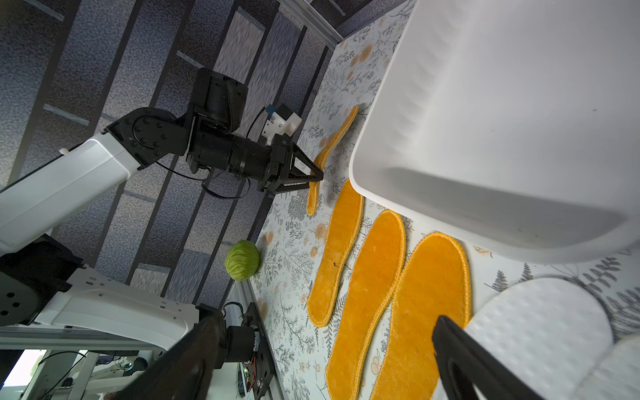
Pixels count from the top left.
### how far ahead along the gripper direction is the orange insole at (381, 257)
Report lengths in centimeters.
The along-axis distance from the fingertips to the orange insole at (381, 257) works out to 16.7 centimeters.

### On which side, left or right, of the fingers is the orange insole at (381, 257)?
Horizontally, the orange insole at (381, 257) is offset from the gripper to the right.

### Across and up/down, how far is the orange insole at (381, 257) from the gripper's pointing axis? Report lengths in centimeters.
The sideways and vertical offset from the gripper's axis to the orange insole at (381, 257) is 7.3 centimeters to the right and 10.1 centimeters down.

